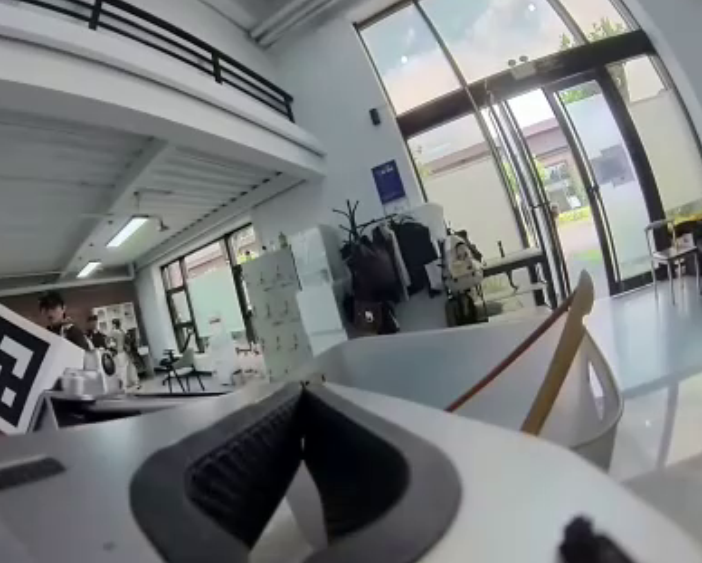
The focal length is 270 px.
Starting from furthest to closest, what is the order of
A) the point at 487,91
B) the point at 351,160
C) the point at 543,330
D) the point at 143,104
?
the point at 351,160 > the point at 487,91 > the point at 143,104 > the point at 543,330

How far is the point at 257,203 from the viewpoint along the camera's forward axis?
3.656 m

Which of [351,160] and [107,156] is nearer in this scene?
[107,156]

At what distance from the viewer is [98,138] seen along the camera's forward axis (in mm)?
1465

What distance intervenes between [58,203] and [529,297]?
17.593 ft

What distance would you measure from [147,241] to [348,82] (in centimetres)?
405.1

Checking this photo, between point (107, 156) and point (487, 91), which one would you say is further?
point (487, 91)

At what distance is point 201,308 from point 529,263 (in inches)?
188.25

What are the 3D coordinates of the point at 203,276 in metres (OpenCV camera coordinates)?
(-2.545, -0.057, 4.325)

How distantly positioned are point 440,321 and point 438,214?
111.8 centimetres

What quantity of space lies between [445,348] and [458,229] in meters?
2.893

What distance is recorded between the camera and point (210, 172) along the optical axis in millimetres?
2725

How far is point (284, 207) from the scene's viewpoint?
3489 millimetres

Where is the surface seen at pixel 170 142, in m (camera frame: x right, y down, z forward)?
(-1.332, -1.039, 1.614)

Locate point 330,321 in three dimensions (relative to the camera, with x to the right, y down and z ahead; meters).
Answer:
(-0.215, 0.425, 2.912)

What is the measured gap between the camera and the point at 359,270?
245.9 cm

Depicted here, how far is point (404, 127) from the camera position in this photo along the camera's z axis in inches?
116.90

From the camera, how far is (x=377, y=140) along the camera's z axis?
115.34 inches

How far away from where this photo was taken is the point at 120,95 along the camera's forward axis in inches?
42.15

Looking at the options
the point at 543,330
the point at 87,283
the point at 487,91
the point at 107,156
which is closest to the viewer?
the point at 543,330

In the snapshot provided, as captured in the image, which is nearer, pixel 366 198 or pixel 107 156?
pixel 107 156

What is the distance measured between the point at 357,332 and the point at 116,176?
120.63 inches

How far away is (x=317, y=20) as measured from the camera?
2.897m
